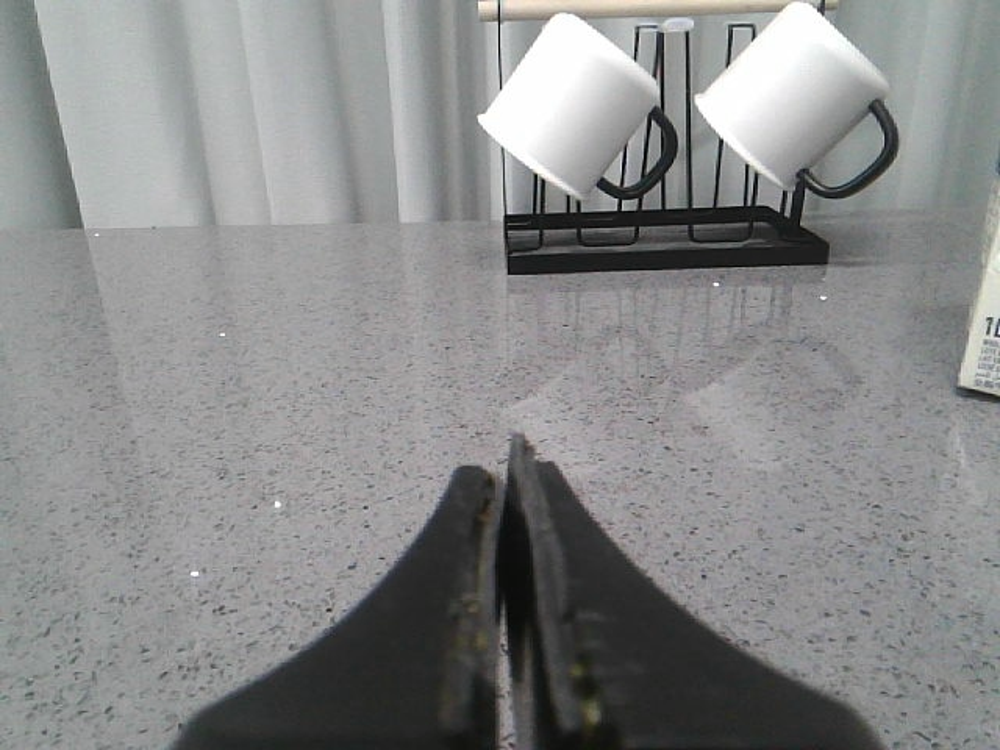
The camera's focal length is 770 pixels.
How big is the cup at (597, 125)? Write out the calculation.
True size ≈ 12.4 cm
Edges: (518, 66), (663, 174)
Apparent size = sqrt((663 - 518)^2 + (174 - 66)^2) = 181 px
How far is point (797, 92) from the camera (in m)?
0.479
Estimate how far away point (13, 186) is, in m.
0.698
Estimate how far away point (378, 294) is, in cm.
51.6
